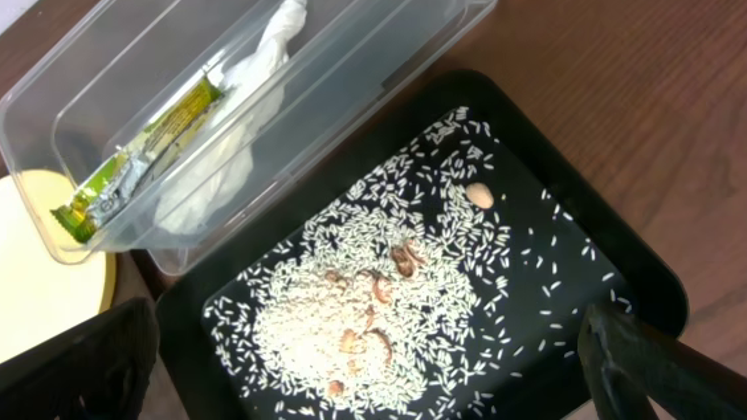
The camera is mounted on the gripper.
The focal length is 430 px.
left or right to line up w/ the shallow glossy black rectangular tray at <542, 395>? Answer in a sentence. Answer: In the photo, the shallow glossy black rectangular tray at <542, 395> is found to the right of the gripper.
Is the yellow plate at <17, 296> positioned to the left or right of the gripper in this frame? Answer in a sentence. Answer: The lateral correction needed for the yellow plate at <17, 296> is to the left.
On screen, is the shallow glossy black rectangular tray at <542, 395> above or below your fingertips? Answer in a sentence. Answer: The shallow glossy black rectangular tray at <542, 395> appears below the fingertips in the image.
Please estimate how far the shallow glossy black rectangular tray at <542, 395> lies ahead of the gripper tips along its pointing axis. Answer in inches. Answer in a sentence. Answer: Projected onto the approach axis, the distance from the fingertips to the shallow glossy black rectangular tray at <542, 395> comes to 3.9 inches.
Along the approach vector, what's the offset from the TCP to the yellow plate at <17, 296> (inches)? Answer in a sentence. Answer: Only counting the approach direction, the yellow plate at <17, 296> is forward of the fingertip plane by 8.3 inches.
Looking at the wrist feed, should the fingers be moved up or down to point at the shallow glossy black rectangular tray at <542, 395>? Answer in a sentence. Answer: For the jaws to point directly at the shallow glossy black rectangular tray at <542, 395>, the camera frame direction is down.
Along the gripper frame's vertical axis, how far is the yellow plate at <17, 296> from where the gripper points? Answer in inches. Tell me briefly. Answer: The gripper should go 6.5 inches down.
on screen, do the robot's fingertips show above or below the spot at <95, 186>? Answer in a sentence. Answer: In the picture, the robot's fingertips are below the spot at <95, 186>.
